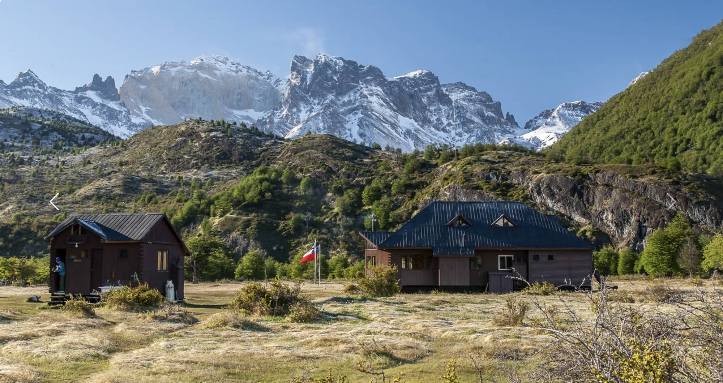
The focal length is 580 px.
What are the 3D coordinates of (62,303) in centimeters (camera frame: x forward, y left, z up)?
(2652, 1371, -513)

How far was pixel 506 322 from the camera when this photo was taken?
17.8 meters

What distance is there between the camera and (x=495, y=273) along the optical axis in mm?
38812

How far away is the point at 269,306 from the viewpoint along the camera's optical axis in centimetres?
2111

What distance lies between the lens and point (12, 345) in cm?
1368

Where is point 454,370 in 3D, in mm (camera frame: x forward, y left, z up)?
(7367, -1181, -2281)

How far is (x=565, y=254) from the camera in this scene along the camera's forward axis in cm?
3994

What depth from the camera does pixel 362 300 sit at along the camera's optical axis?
28.3m

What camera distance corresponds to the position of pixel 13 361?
1193cm

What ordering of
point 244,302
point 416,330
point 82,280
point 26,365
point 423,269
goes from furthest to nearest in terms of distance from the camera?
point 423,269 → point 82,280 → point 244,302 → point 416,330 → point 26,365

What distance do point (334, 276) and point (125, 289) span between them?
164 feet

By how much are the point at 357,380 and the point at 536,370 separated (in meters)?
3.81

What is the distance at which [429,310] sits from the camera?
23.8 m

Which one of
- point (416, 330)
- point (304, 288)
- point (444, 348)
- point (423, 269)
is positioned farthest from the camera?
point (304, 288)

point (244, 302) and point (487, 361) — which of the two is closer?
point (487, 361)

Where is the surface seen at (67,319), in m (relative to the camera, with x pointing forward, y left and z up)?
(18.97, 9.63, -4.21)

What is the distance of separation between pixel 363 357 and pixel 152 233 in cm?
1960

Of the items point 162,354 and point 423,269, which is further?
point 423,269

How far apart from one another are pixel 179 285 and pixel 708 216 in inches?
2963

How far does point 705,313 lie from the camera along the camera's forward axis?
628 centimetres

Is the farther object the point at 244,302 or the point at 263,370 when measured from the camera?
the point at 244,302

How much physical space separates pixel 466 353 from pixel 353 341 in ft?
9.53

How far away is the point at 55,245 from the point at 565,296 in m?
28.0
